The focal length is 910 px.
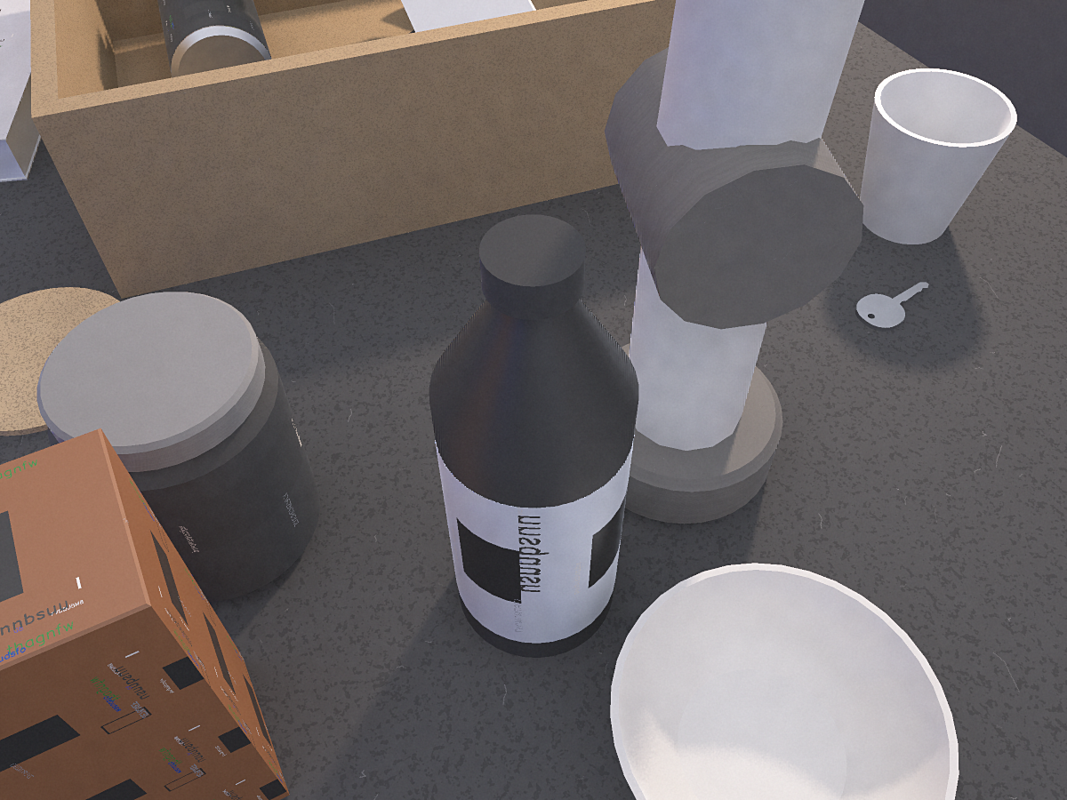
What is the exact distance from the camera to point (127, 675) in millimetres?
245

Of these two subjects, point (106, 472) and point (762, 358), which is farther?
point (762, 358)

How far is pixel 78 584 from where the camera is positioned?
23.2 centimetres

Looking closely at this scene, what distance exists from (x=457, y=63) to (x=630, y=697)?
1.095 feet

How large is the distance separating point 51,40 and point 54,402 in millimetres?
251

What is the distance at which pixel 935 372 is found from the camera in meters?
0.49

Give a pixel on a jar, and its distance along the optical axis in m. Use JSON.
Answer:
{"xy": [192, 431], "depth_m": 0.325}

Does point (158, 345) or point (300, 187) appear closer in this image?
point (158, 345)

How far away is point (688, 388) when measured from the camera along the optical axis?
0.38 meters

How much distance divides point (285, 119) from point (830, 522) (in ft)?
1.12

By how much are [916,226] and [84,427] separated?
45.4 centimetres

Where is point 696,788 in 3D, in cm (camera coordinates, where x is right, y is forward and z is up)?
(6.3, 35.1, -14.9)

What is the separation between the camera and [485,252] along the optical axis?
25.6cm

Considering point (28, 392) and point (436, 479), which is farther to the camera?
point (28, 392)

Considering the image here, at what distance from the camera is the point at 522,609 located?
0.35m

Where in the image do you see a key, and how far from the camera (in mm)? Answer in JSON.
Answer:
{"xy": [886, 308], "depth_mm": 514}

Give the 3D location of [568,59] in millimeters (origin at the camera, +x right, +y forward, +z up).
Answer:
(20, 509, 190)

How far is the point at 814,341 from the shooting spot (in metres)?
0.50

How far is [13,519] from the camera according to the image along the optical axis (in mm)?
244
